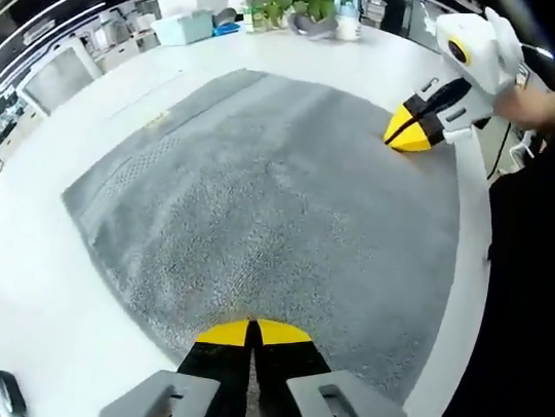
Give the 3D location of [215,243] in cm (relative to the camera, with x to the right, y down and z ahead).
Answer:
(-4.1, 2.3, 13.8)

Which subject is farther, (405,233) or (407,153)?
(407,153)

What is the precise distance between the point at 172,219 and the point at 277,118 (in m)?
0.149

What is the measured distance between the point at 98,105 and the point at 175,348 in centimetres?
53.8

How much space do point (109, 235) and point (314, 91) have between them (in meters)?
0.290

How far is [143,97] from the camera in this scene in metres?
0.304

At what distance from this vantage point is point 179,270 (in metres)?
0.126

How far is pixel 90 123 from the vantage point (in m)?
0.282

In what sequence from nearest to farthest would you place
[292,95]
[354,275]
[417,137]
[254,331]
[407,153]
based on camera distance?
[254,331], [354,275], [417,137], [407,153], [292,95]

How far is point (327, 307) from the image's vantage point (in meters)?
0.116

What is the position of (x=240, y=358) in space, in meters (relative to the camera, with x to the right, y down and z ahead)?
(-0.013, 0.056, 0.066)

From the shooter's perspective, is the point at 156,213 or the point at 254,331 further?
the point at 156,213

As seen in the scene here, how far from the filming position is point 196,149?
7.63 inches

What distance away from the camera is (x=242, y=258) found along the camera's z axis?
0.436 feet

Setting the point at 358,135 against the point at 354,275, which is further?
the point at 358,135

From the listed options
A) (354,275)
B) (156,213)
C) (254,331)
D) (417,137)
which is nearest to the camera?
(254,331)

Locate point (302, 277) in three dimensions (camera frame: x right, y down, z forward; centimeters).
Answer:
(1.5, 4.2, 12.6)

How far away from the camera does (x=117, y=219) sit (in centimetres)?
14.9

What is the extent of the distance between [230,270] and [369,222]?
0.337 feet

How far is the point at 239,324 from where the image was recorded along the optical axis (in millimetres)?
96

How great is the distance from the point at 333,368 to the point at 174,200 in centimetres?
16.2

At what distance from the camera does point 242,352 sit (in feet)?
0.230

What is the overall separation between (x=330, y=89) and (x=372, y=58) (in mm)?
327
